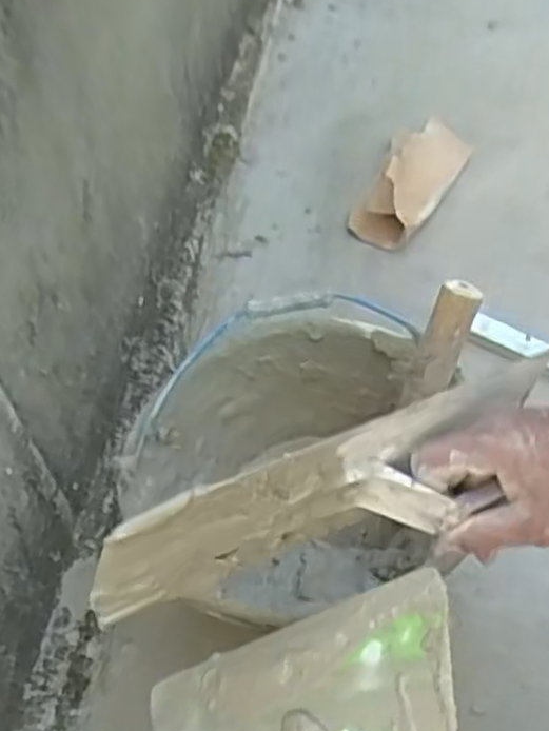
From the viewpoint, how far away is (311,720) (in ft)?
1.273

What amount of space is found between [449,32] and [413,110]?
0.135 m

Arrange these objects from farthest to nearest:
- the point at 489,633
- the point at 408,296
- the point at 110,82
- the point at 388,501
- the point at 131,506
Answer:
the point at 408,296 → the point at 110,82 → the point at 489,633 → the point at 131,506 → the point at 388,501

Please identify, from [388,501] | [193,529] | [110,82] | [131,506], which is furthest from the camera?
[110,82]

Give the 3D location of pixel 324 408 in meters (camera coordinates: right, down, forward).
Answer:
(0.048, 0.044, 0.773)

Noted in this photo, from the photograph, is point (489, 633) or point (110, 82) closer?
point (489, 633)

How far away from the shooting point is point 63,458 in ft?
2.568

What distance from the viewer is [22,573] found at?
2.304 feet

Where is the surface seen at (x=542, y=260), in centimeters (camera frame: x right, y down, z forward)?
(33.5, -12.4, 103.4)

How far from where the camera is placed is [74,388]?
0.812 m

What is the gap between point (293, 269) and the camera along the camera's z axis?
1.089 meters

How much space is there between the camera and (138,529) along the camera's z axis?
34.3cm

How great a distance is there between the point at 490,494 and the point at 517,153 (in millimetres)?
825

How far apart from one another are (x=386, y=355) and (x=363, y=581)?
19.8 cm

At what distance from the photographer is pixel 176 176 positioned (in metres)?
1.098

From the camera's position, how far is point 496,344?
3.073ft

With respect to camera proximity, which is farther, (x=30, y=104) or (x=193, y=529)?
(x=30, y=104)

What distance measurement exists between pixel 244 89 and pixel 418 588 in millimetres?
1105

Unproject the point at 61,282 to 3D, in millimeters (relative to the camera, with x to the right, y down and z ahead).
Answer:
(-189, -66, 787)

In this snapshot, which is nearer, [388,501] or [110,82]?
[388,501]

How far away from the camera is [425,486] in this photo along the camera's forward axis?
43.4cm

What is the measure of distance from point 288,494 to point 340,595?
0.992 ft

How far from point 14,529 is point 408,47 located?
3.489 ft
